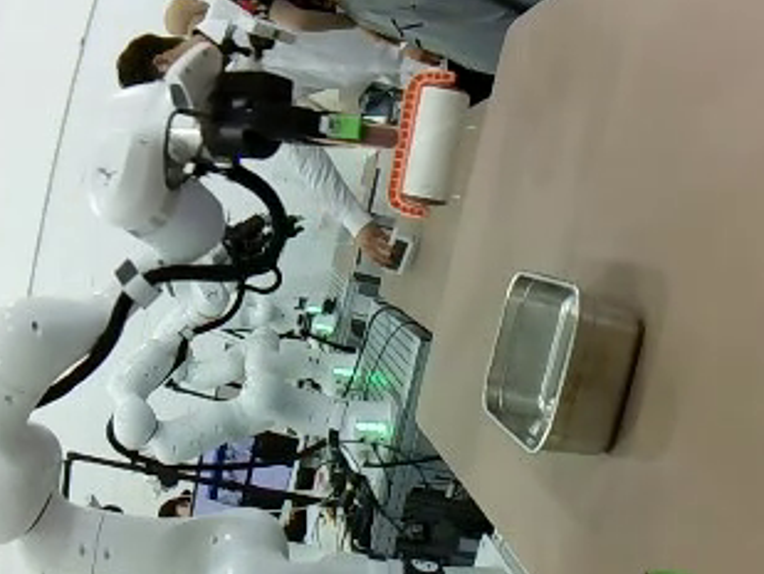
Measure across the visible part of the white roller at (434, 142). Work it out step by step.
Actual span: about 10.2 cm
Edge pixels: (422, 198), (446, 90)
Span in the image = sqrt((446 - 422)^2 + (198 - 90)^2) = 111 px
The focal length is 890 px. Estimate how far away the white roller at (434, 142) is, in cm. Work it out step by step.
Depth = focal length * actual span / span in the image = 890 * 10.2 / 111 = 81.8 cm
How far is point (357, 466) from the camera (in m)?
2.307
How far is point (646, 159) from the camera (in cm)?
68.2
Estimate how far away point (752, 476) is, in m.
0.460
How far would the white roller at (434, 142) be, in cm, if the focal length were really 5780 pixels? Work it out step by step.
Depth = focal length * actual span / span in the image = 5780 * 10.2 / 111 = 531.1 cm
